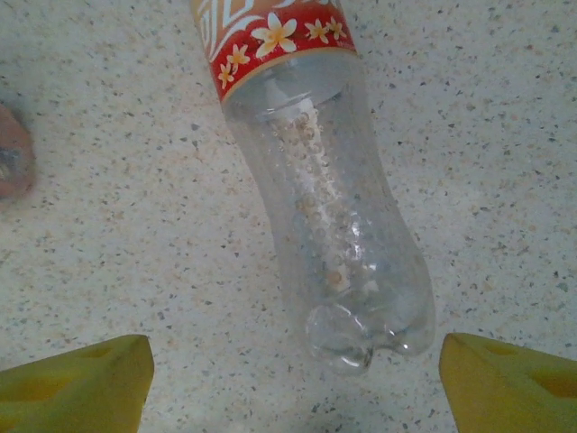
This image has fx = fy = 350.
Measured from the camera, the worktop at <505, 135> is 17.7 centimeters away.
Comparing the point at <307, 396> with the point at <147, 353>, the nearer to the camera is the point at <147, 353>.
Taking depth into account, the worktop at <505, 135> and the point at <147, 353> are 18.6 centimeters apart.
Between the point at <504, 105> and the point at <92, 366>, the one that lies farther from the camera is the point at <504, 105>.
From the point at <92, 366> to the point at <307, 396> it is 14.3 centimeters.
